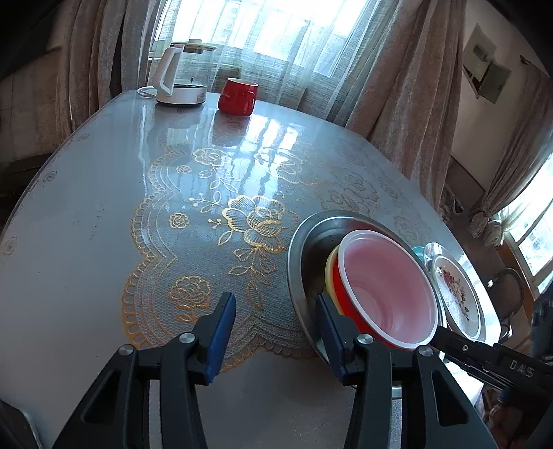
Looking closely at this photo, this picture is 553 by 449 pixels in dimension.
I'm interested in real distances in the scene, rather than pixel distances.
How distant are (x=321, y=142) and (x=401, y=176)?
352 mm

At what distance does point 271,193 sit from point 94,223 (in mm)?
216

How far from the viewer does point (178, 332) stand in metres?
0.130

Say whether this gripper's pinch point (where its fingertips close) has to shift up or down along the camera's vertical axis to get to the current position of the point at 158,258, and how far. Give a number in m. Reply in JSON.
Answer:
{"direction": "up", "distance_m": 0.020}

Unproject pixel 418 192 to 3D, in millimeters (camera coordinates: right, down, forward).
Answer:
(505, -172, 610)

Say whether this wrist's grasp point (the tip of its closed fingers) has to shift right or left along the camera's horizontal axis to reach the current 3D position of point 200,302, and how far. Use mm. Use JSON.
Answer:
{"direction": "left", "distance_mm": 57}

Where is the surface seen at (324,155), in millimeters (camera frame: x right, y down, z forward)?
(112, -195, 447)

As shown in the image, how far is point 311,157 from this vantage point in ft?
1.345

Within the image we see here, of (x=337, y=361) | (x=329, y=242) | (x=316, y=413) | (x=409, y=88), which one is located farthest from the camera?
(x=409, y=88)

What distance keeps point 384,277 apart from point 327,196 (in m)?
0.175

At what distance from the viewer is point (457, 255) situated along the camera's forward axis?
1.366 ft

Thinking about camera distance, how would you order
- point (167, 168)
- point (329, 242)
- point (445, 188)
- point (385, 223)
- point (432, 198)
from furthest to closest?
point (445, 188) > point (432, 198) > point (385, 223) > point (167, 168) > point (329, 242)

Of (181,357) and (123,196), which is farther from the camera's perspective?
(123,196)

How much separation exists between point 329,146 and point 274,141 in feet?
0.600

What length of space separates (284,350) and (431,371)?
0.115 m

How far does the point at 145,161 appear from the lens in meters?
0.234

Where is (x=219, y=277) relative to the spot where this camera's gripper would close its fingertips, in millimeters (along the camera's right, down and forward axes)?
(-45, -4, 40)

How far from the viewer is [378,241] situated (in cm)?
17.6

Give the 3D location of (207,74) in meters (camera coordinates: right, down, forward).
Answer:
(-0.295, -0.731, 0.687)

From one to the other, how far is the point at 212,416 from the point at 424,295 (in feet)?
0.650

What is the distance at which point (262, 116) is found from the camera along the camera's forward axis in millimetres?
504

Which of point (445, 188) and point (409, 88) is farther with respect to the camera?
point (445, 188)

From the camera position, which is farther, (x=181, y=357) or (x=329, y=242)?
(x=329, y=242)

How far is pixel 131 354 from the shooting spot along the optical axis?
60mm

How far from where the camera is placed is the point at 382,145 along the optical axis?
915 mm

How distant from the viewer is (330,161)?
0.435 m

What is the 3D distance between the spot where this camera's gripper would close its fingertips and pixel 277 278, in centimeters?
6.0
